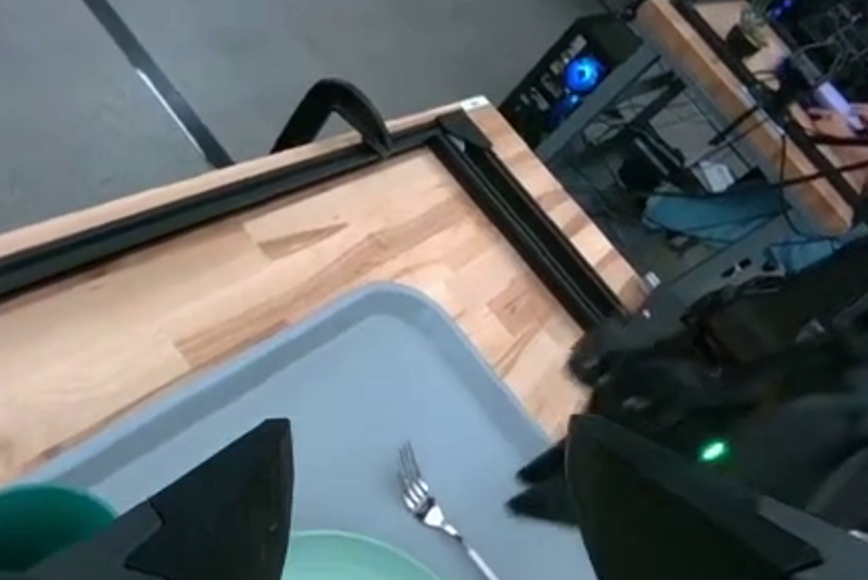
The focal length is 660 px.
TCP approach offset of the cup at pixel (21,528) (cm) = 13.6
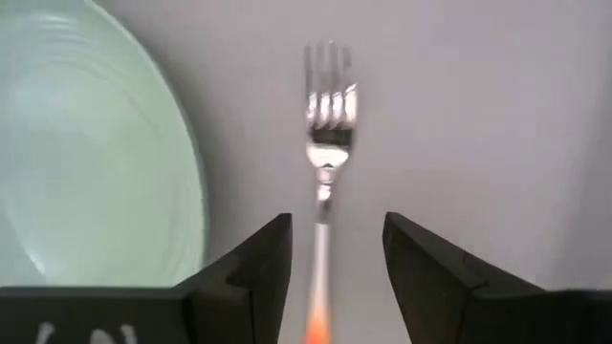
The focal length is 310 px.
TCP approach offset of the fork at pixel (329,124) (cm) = 7.2
